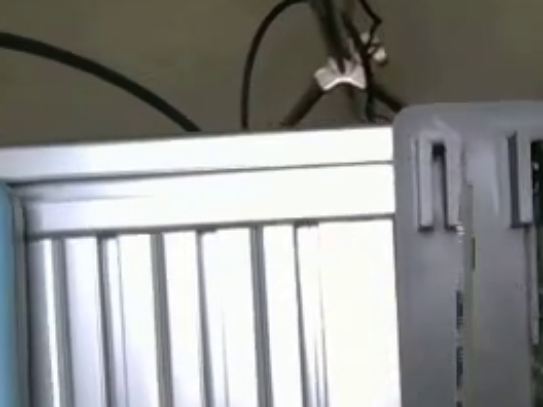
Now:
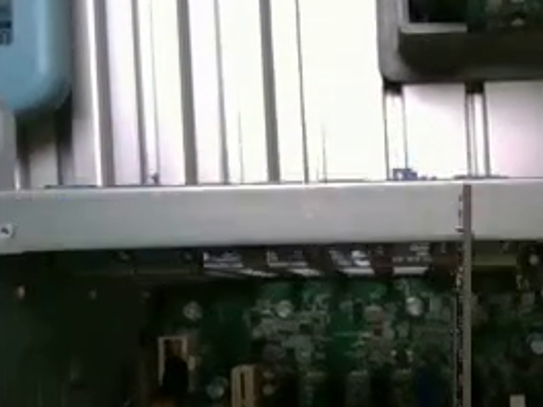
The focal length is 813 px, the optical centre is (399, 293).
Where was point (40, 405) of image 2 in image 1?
out of view
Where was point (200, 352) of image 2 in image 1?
out of view
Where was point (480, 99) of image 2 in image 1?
out of view
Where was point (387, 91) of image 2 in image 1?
out of view
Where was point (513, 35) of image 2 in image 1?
out of view
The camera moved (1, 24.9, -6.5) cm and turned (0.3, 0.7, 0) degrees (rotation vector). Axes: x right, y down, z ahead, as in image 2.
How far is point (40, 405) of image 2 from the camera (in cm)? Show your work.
Match in image 1: out of view, so can't triangulate
Estimated depth ≈ 25.1 cm
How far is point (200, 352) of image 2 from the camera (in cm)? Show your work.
Match in image 1: out of view, so can't triangulate
Estimated depth ≈ 36.9 cm
